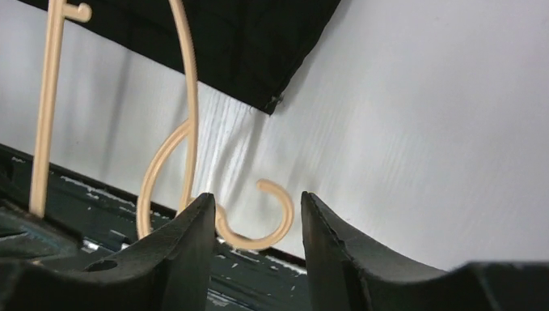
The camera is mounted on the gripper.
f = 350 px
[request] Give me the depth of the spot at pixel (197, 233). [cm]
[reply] 10.1 cm, roughly.
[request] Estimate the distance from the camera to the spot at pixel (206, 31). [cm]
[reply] 31.3 cm, roughly.
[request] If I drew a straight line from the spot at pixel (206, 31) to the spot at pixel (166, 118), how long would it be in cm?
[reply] Estimated: 9.3 cm.
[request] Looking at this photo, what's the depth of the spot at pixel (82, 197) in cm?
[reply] Maybe 37.6 cm.
